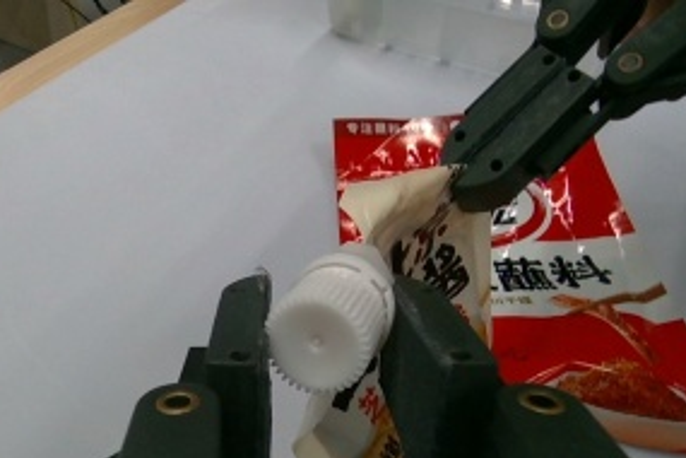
Operator: Estimate the physical length of the white cap seen at (333,326) from the picture.
[A] 0.4 inches [B] 1.1 inches [C] 0.6 inches
Robot: B
Operator: how wide the white cap seen at (333,326) is?
Robot: 0.7 inches
Operator: So how far away from us is the white cap seen at (333,326) in this picture?
[A] 2.1 inches [B] 5.6 inches [C] 3.4 inches [D] 9.2 inches
Robot: C
